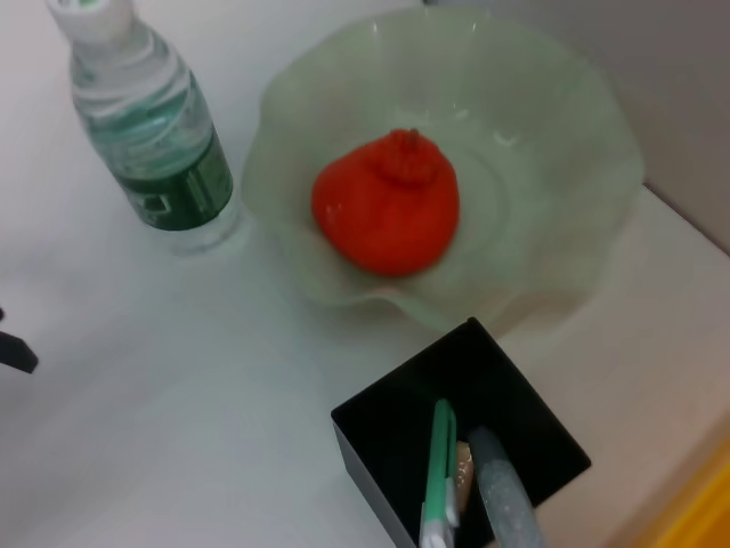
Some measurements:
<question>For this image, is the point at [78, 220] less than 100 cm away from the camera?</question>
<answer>Yes.</answer>
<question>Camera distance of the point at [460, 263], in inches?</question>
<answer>16.2</answer>
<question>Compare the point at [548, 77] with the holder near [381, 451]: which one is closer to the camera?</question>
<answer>holder near [381, 451]</answer>
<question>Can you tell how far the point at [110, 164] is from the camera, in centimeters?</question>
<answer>35.0</answer>
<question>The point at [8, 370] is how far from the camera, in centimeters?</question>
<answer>39.2</answer>
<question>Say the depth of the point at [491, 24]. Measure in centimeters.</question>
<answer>42.9</answer>
